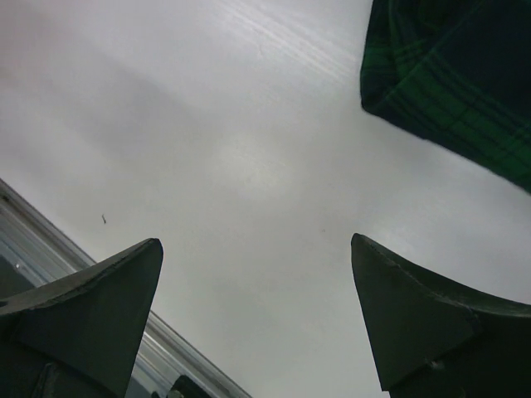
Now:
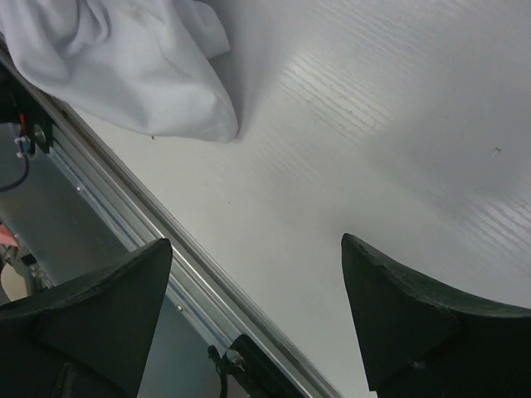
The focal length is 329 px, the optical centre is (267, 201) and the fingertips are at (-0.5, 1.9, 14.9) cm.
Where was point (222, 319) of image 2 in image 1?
[164, 366]
